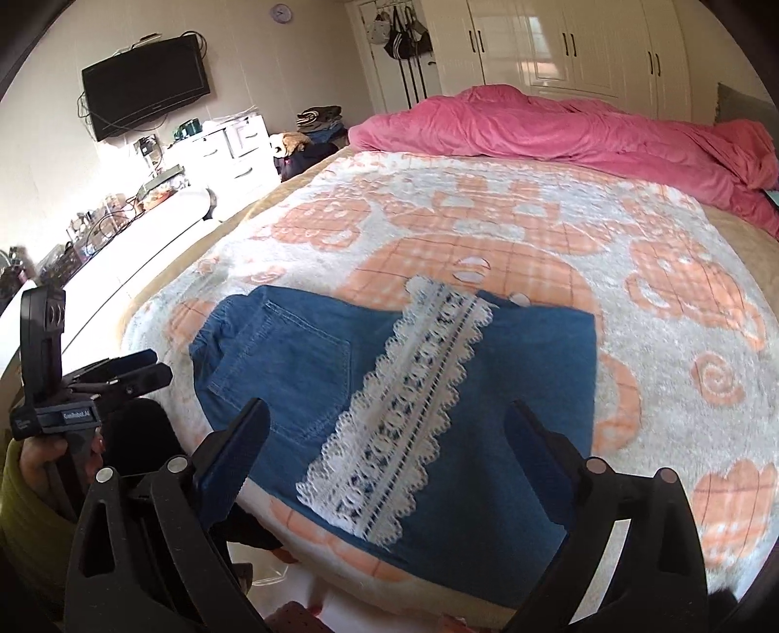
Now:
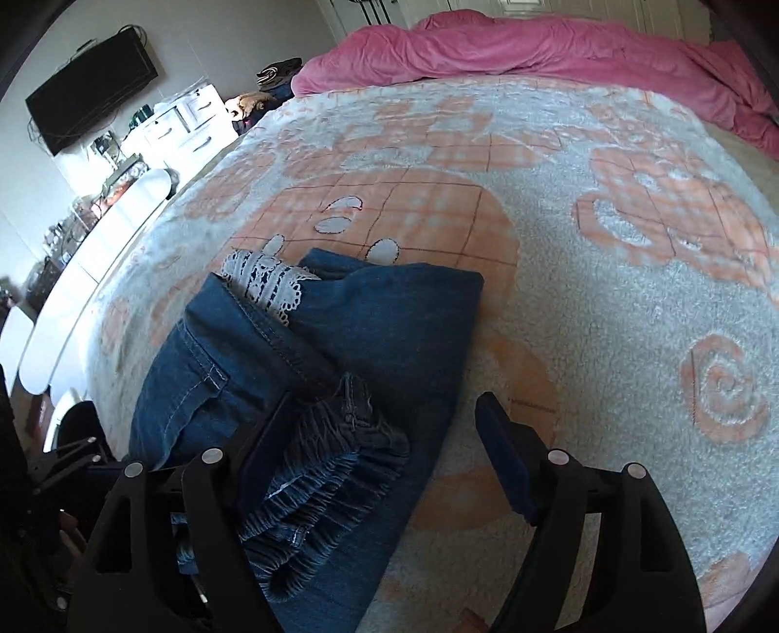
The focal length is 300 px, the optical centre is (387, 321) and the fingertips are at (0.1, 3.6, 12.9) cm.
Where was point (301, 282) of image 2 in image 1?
[491, 308]
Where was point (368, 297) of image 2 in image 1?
[550, 325]
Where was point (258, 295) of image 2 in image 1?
[454, 313]
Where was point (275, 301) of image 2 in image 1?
[469, 319]
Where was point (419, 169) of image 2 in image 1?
[523, 245]
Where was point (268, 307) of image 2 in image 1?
[463, 322]
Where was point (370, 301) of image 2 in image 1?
[551, 328]
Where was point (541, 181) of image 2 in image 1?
[604, 264]
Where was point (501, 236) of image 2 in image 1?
[589, 298]
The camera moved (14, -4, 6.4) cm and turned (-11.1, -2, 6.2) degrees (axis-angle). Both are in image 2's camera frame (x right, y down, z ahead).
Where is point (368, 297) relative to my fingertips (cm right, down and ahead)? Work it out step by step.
In image 1: (550, 325)
Lens distortion: too large to triangulate
Depth by eye ≈ 14.2 cm
Right of the camera = (x − centre x) × depth / focal length = (368 − 387) × 14.2 / 300 = -0.9 cm
Down from the camera = (y − centre y) × depth / focal length = (297 − 321) × 14.2 / 300 = -1.1 cm
From the fingertips = (right, down, depth) − fingertips = (-0.9, -1.1, 14.2) − (0.1, 3.6, 12.9) = (-1.0, -4.7, 1.3) cm
Between the fingers? no
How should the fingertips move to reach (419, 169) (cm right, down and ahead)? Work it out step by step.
In image 1: (523, 245)
Lens distortion: too large to triangulate
Depth by eye ≈ 25.3 cm
Right of the camera ≈ 3.0 cm
Down from the camera ≈ -14.1 cm
From the fingertips = (right, down, depth) − fingertips = (3.0, -14.1, 25.3) − (0.1, 3.6, 12.9) = (2.9, -17.7, 12.4) cm
Between the fingers? no
